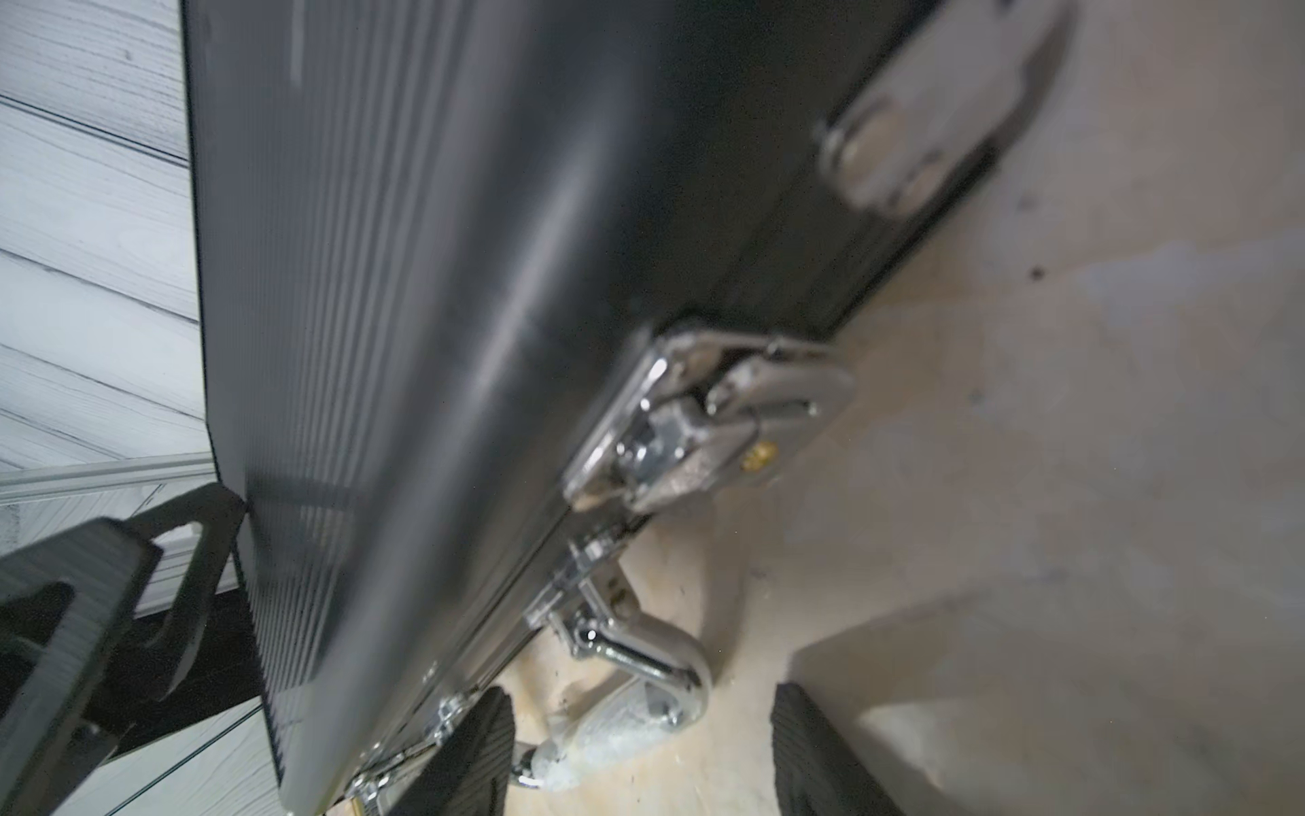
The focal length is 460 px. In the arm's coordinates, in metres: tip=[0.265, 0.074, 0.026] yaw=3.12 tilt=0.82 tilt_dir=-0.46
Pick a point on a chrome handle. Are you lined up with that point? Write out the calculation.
Chrome handle: pixel (637, 664)
Spot straight below the gripper: (666, 681)
Offset right in the picture ≈ -0.002 m
Offset up in the picture ≈ 0.007 m
Picture right, in the arm's axes = (cos(yaw), sin(yaw)) = (cos(3.12), sin(3.12)) = (-1.000, 0.022)
Picture up, in the arm's axes = (-sin(yaw), cos(yaw)) = (-0.022, -1.000)
Move = offset right · picture right + offset up · picture up = -0.002 · (-1.000, 0.022) + 0.007 · (-0.022, -1.000) = (0.002, -0.007) m
New position = tip + move = (0.265, 0.074) + (0.002, -0.007) = (0.267, 0.067) m
Distance to move = √(0.002² + (-0.007)²) = 0.007 m
Lined up (within 0.02 m)? 0.007 < 0.02, so yes
